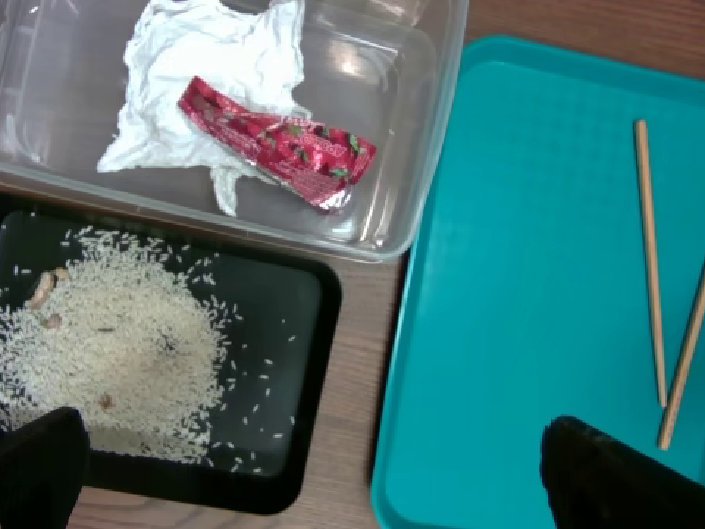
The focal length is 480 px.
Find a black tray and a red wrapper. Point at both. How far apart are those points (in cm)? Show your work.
Black tray: at (284, 288), depth ≈ 37.5 cm
Red wrapper: at (317, 159), depth ≈ 33.8 cm
Difference across the image ≈ 9.7 cm
Depth difference = 37.5 - 33.8 = 3.7 cm
Total distance = sqrt(difference across the image^2 + depth difference^2) = sqrt(9.7^2 + 3.7^2) = 10.4 cm
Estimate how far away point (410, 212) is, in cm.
28.5
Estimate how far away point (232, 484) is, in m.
0.368
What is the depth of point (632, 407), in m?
0.403
